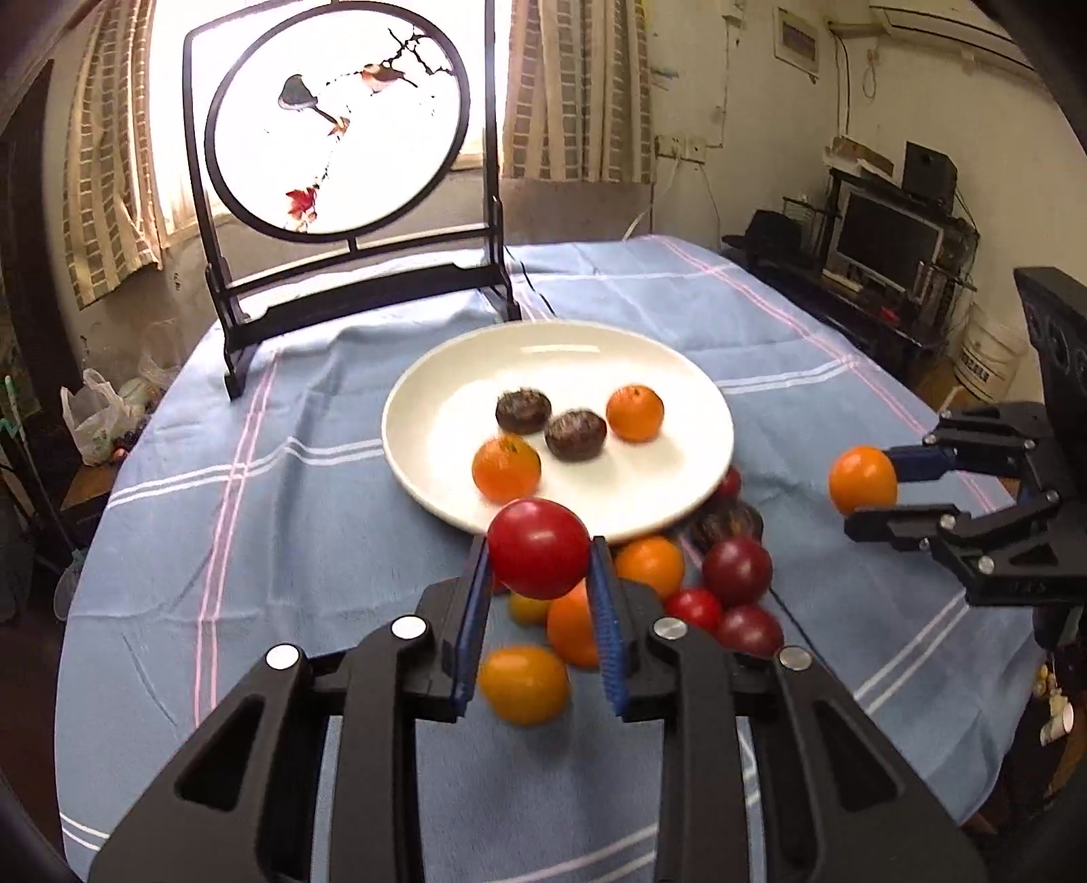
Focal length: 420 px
which is wider irl, the dark wrinkled fruit located at (575, 437) or the tomato located at (537, 541)?
dark wrinkled fruit
relative to the camera, is the dark wrinkled fruit located at (575, 437) farther or closer than the tomato located at (537, 541)?
farther
Is the yellow fruit located at (522, 682) down or up from the tomato located at (537, 541) as it appears in the image?
down
Up or down: where is the white plate located at (439, 409) in the image relative to the yellow fruit located at (522, 682)?
up
